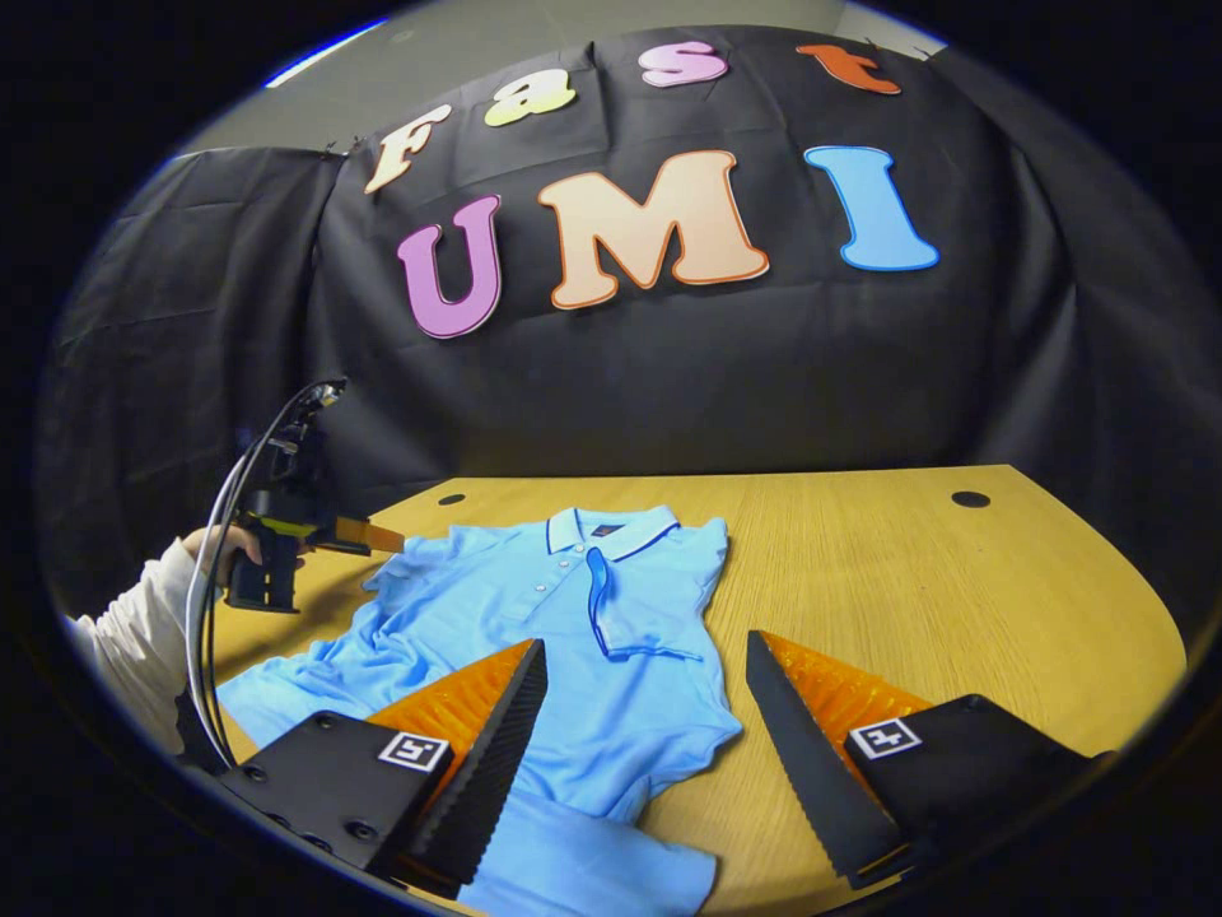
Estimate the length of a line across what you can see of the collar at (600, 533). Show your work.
Real span: about 14.8 cm
Edges: (546, 535), (667, 532)
Apparent span = sqrt((667 - 546)^2 + (535 - 532)^2) = 121 px
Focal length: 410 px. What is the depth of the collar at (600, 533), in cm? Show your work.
Depth = focal length * real span / apparent span = 410 * 14.8 / 121 = 50.1 cm
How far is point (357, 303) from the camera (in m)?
0.718
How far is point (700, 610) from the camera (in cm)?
31.4
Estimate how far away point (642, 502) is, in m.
0.594
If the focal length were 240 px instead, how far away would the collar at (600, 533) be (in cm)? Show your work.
Depth = focal length * real span / apparent span = 240 * 14.8 / 121 = 29.4 cm
